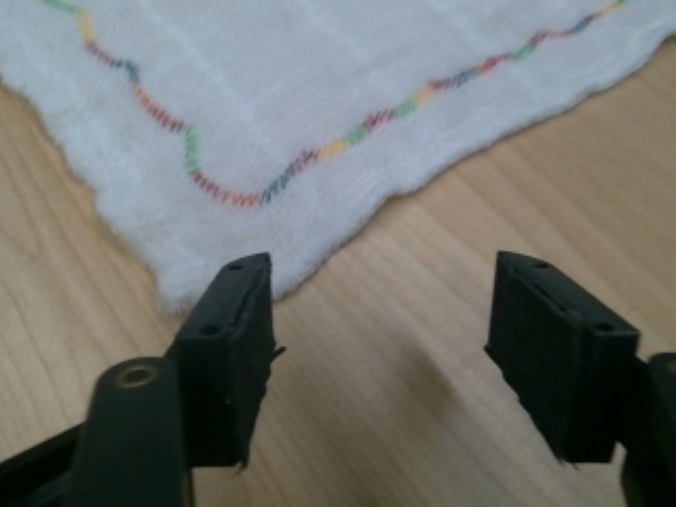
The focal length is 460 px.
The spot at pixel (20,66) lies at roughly 14.7 centimeters from the camera.
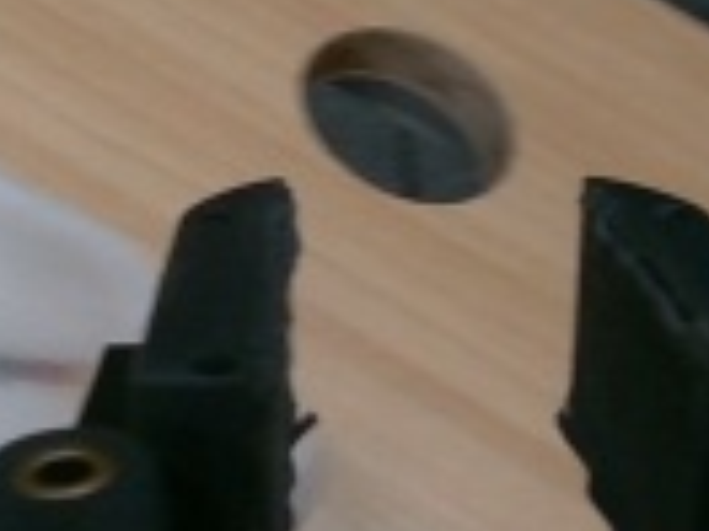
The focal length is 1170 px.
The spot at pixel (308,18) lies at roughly 26.3 centimeters from the camera.
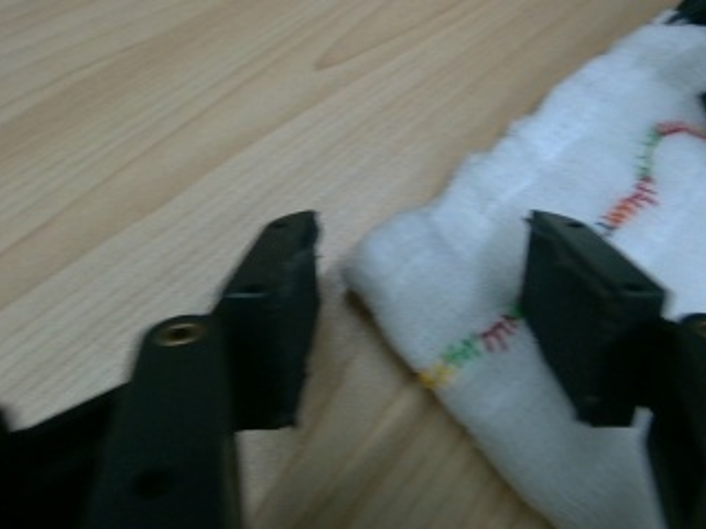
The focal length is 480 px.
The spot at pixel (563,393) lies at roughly 8.1 centimeters from the camera.
